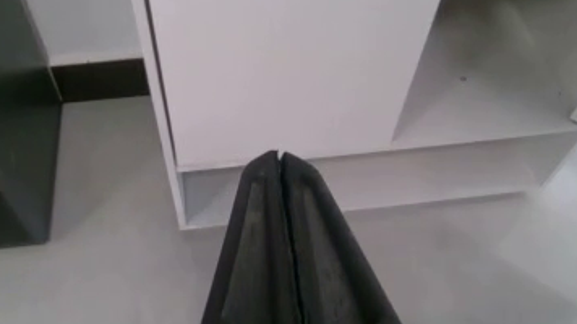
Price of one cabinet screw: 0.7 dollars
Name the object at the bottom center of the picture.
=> It is a dark gripper with its two fingers close together.
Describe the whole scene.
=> A white cabinet with a flat front panel and an open section on its right stands on a pale grey floor. A dark piece with a flat side is at the left edge, near a dark strip along the base of the wall. Dark gripper fingers point up into the view from the bottom.
How much extra depth does the spot at pixel (107, 86) have over the spot at pixel (394, 135)? In millimeters, please. Format: JSON
=> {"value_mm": 150}
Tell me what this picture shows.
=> The picture shows the lower part of a white cabinet on a grey floor, seen from behind a dark gripper.
depth of the spot at pixel (216, 8)
In millimeters, please. Format: JSON
=> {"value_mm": 352}
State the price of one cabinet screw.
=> 0.7 dollars
What is the distance between the cabinet near (370, 185) and the spot at pixel (107, 86), measured point to point? In millimeters, please. Format: JSON
=> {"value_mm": 356}
